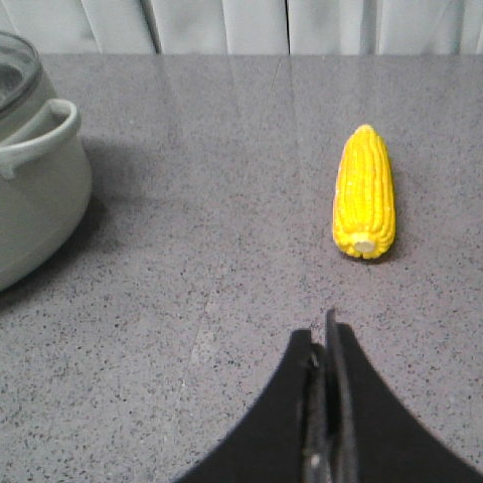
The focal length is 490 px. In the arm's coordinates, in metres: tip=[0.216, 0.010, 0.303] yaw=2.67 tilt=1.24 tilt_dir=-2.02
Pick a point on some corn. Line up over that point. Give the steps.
Corn: at (362, 205)
Spot straight below the gripper: below the picture
Offset right in the picture ≈ 0.025 m
Offset up in the picture ≈ 0.248 m
Picture right, in the arm's axes = (cos(yaw), sin(yaw)) = (cos(2.67), sin(2.67)) = (-0.891, 0.454)
Picture up, in the arm's axes = (-sin(yaw), cos(yaw)) = (-0.454, -0.891)
Move = offset right × picture right + offset up × picture up = 0.025 × (-0.891, 0.454) + 0.248 × (-0.454, -0.891) = (-0.135, -0.210) m
New position = tip + move = (0.216, 0.010) + (-0.135, -0.210) = (0.081, -0.200) m
Length of the move = √((-0.135)² + (-0.210)²) = 0.250 m
Lined up already (within 0.02 m)? 0.250 ≥ 0.02, so no
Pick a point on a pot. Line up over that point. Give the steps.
Pot: at (42, 170)
Spot straight below the gripper: below the picture
Offset right in the picture ≈ -0.209 m
Offset up in the picture ≈ 0.239 m
Picture right, in the arm's axes = (cos(yaw), sin(yaw)) = (cos(2.67), sin(2.67)) = (-0.891, 0.454)
Picture up, in the arm's axes = (-sin(yaw), cos(yaw)) = (-0.454, -0.891)
Move = offset right × picture right + offset up × picture up = -0.209 × (-0.891, 0.454) + 0.239 × (-0.454, -0.891) = (0.078, -0.308) m
New position = tip + move = (0.216, 0.010) + (0.078, -0.308) = (0.294, -0.298) m
Length of the move = √(0.078² + (-0.308)²) = 0.318 m
Lined up already (within 0.02 m)? 0.318 ≥ 0.02, so no
